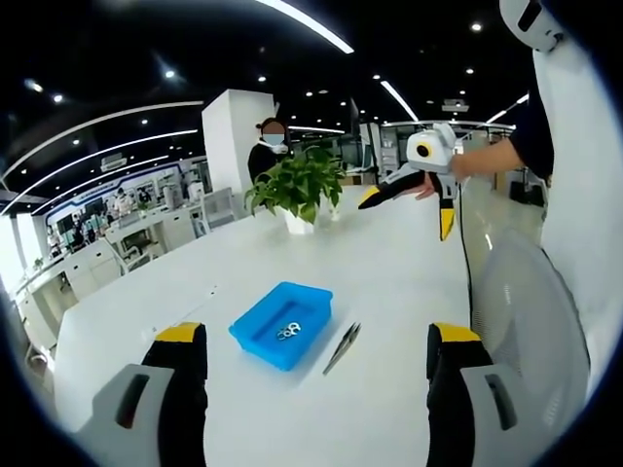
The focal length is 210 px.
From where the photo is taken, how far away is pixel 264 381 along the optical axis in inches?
9.66

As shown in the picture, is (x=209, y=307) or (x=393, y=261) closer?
(x=209, y=307)

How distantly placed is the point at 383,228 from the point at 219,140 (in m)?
3.335

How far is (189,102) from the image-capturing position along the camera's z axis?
107.94 inches

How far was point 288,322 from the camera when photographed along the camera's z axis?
371 mm

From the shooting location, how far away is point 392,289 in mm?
422

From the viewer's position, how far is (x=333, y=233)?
79.8cm

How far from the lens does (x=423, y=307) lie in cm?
34.6

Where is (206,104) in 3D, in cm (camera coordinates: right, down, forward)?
(-213.9, -254.5, 303.2)

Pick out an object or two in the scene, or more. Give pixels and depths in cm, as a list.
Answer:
- container (255, 337): 33.7 cm

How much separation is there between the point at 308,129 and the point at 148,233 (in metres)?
4.706

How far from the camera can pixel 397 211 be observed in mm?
967

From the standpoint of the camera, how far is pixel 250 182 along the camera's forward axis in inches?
124.69

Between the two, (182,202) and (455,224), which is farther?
(182,202)

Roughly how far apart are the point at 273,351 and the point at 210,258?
595 mm

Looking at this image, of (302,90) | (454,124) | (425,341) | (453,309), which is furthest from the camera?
(454,124)

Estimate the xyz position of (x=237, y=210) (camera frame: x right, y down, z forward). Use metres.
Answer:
(-1.209, -0.360, 2.989)

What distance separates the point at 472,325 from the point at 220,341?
483mm
